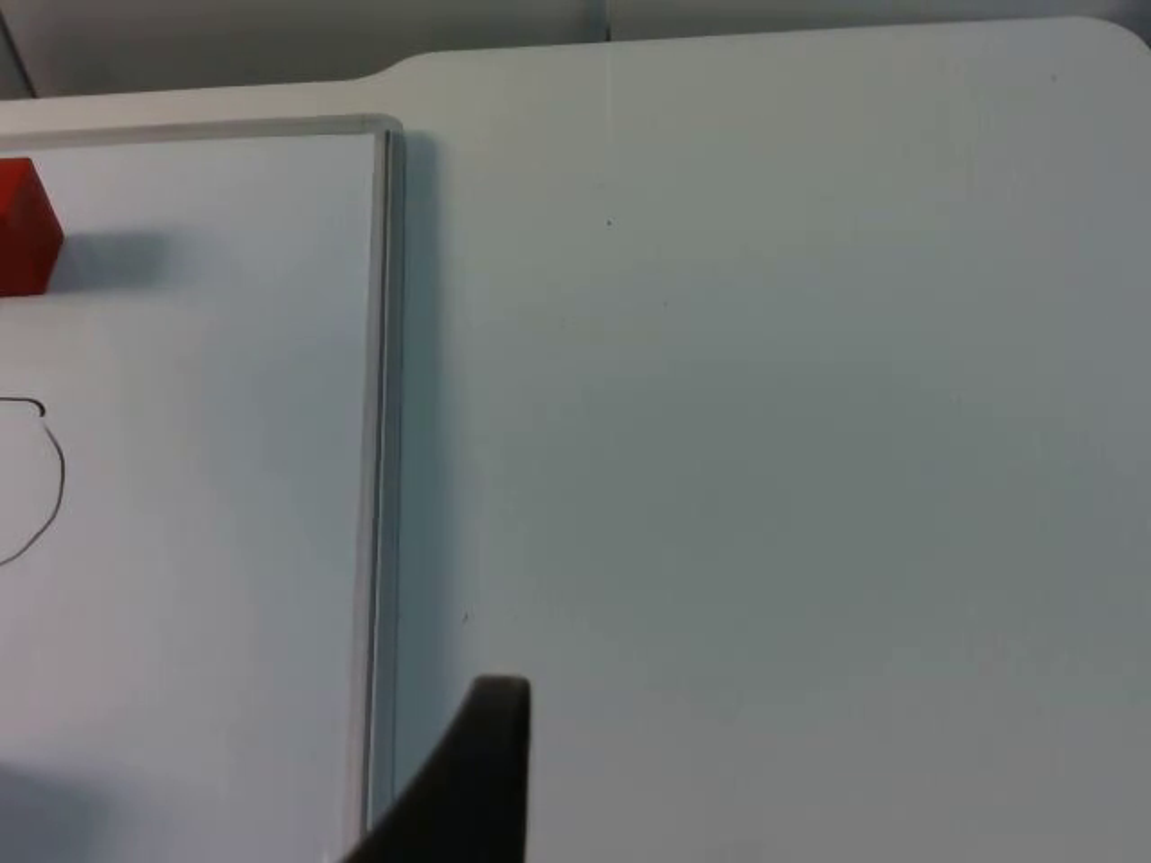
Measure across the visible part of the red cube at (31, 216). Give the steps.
Actual span ≈ 6.6 cm
Opposite edges: (31, 160), (31, 293)
Apparent span = 293 − 160 = 133 px
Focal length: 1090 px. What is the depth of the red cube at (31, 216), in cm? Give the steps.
Distance from the camera = focal length × actual span / apparent span = 1090 × 6.6 / 133 = 54.1 cm
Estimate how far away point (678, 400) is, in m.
0.516
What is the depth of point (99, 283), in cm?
56.5
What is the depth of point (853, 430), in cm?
50.1
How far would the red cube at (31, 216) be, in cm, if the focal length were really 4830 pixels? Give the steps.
Distance from the camera = focal length × actual span / apparent span = 4830 × 6.6 / 133 = 239.7 cm
